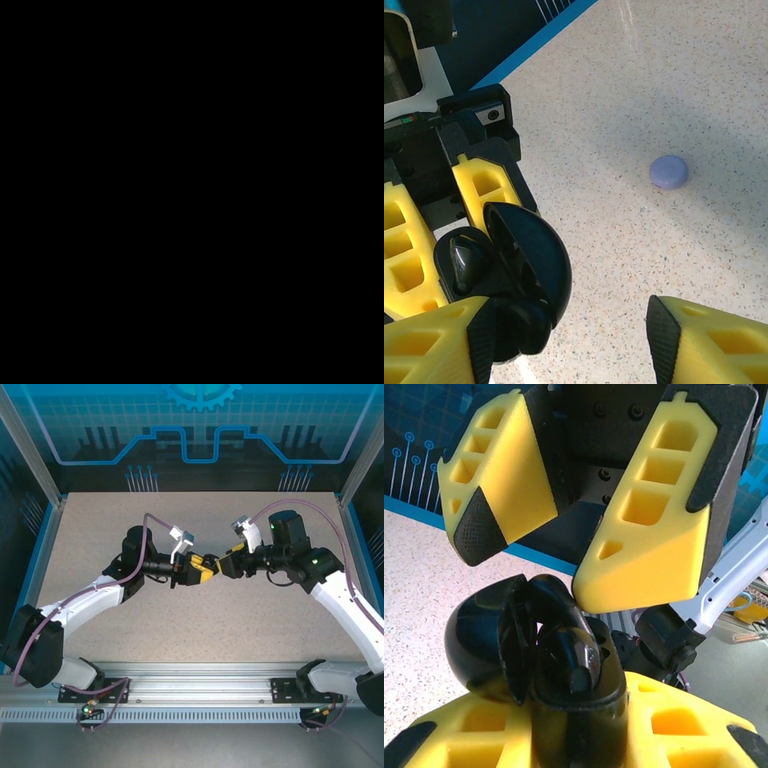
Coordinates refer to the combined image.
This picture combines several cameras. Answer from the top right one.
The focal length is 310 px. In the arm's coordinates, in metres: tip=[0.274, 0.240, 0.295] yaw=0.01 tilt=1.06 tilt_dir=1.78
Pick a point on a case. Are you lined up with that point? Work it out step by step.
Case: pixel (538, 256)
Where the gripper would land if lowered vertically: (571, 311)
Offset right in the picture: about -0.009 m
Offset up in the picture: about 0.015 m
Picture right, in the arm's axes = (cos(yaw), sin(yaw)) = (cos(0.01), sin(0.01)) = (1.000, 0.010)
Picture up, in the arm's axes = (-sin(yaw), cos(yaw)) = (-0.010, 1.000)
Move = offset right * picture right + offset up * picture up = -0.009 * (1.000, 0.010) + 0.015 * (-0.010, 1.000) = (-0.009, 0.015) m
New position = tip + move = (0.274, 0.240) + (-0.009, 0.015) = (0.265, 0.255) m
Distance to move = sqrt((-0.009)^2 + 0.015^2) = 0.017 m
Lined up (within 0.02 m)? 0.017 < 0.02, so yes
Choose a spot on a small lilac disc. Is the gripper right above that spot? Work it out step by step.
Small lilac disc: pixel (669, 171)
Where the gripper would land if lowered vertically: (571, 311)
Offset right in the picture: about 0.043 m
Offset up in the picture: about 0.222 m
Picture right, in the arm's axes = (cos(yaw), sin(yaw)) = (cos(0.01), sin(0.01)) = (1.000, 0.010)
Picture up, in the arm's axes = (-sin(yaw), cos(yaw)) = (-0.010, 1.000)
Move = offset right * picture right + offset up * picture up = 0.043 * (1.000, 0.010) + 0.222 * (-0.010, 1.000) = (0.041, 0.222) m
New position = tip + move = (0.274, 0.240) + (0.041, 0.222) = (0.315, 0.462) m
Distance to move = sqrt(0.041^2 + 0.222^2) = 0.226 m
Lined up (within 0.02 m)? 0.226 >= 0.02, so no
